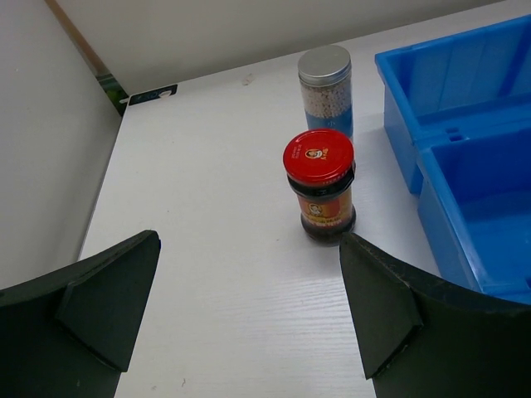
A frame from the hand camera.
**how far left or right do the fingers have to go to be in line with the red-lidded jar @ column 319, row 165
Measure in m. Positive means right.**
0.059

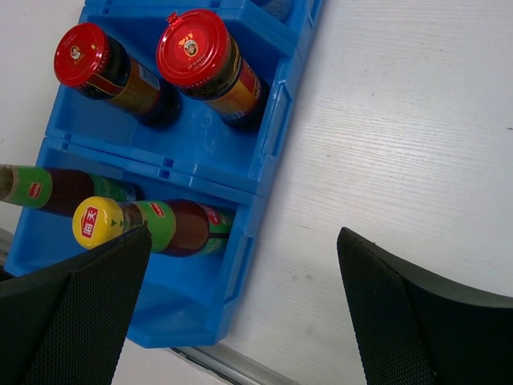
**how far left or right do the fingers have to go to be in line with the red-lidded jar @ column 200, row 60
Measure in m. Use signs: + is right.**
-0.039

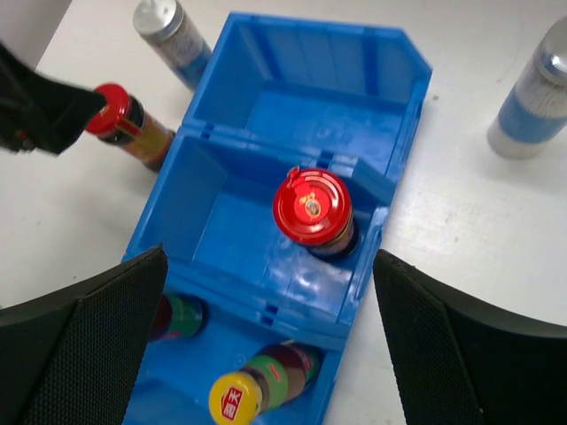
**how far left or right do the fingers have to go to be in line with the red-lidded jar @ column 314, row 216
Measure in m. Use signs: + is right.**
0.031

